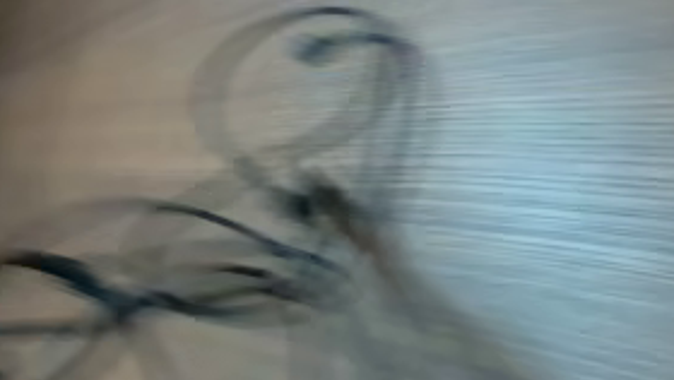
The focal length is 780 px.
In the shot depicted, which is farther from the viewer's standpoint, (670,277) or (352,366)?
(352,366)

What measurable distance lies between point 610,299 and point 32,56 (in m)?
0.761

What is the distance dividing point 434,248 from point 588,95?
0.093 metres

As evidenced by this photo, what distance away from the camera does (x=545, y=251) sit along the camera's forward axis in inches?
11.24

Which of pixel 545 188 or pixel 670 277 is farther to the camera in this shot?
pixel 545 188

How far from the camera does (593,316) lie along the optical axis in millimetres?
264

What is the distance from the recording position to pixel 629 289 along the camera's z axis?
255 mm

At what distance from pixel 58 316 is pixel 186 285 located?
8.41 inches

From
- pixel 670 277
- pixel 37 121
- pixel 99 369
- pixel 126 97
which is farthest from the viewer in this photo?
pixel 37 121

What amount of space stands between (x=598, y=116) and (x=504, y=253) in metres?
0.064

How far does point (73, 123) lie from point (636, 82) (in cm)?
56.8

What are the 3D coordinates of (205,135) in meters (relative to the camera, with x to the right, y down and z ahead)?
(-0.084, -0.035, 0.521)

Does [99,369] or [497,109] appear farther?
[99,369]

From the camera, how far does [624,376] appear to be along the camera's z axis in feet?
0.820

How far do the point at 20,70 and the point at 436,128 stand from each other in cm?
68.5

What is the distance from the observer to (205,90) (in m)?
0.534

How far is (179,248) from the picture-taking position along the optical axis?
51.6cm

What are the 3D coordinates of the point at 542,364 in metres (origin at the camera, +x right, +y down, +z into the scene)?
(0.075, 0.063, 0.276)

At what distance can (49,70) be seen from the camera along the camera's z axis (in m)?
0.813

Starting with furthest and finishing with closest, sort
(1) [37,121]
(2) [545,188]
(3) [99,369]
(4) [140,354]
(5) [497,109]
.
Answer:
(1) [37,121], (3) [99,369], (4) [140,354], (5) [497,109], (2) [545,188]

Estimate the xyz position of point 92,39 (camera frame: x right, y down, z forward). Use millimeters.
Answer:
(-218, -135, 730)

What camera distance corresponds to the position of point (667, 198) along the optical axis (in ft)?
0.819

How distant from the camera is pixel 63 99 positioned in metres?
0.761
